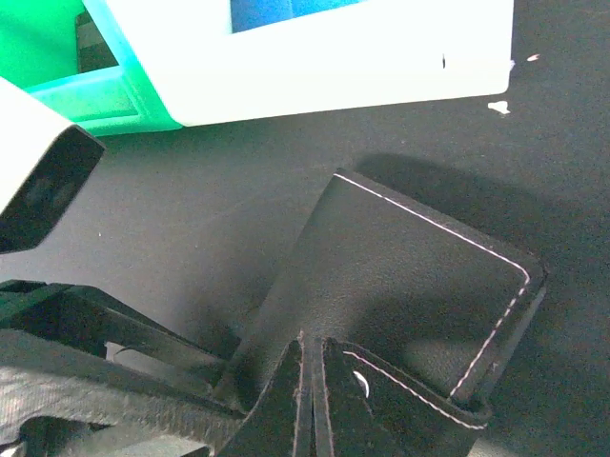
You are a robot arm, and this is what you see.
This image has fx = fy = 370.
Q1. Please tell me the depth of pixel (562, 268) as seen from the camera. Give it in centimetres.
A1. approx. 11.0 cm

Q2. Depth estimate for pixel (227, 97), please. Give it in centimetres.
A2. approx. 13.6 cm

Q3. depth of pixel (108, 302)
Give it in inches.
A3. approx. 5.6 in

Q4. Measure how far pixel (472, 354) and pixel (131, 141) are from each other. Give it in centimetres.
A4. approx. 20.5 cm

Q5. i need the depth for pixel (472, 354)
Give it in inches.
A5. approx. 3.8 in

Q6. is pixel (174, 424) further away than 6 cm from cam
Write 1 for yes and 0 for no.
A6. 1

